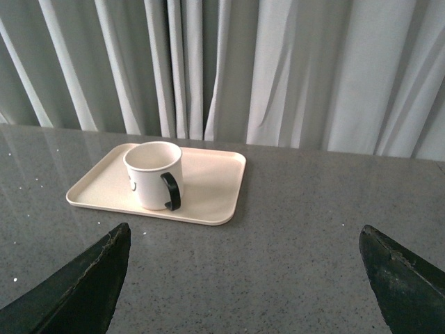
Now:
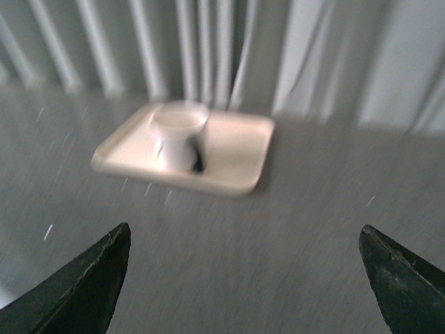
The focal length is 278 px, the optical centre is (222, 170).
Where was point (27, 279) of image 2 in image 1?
out of view
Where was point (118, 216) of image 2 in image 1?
hidden
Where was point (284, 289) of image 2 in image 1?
out of view
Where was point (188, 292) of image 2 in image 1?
out of view
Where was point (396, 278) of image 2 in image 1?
on the gripper
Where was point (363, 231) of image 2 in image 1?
on the gripper
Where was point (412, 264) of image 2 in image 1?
on the gripper
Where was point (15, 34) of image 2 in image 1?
out of view
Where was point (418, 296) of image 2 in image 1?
on the gripper
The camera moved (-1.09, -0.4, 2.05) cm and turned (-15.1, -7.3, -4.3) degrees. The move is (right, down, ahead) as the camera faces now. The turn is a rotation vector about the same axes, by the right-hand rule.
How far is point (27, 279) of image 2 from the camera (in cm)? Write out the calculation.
Match in image 1: out of view, so can't triangulate
Estimated depth ≈ 30.6 cm
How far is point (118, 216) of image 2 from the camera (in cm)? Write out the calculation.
Match in image 1: hidden, so can't triangulate
Estimated depth ≈ 36.4 cm
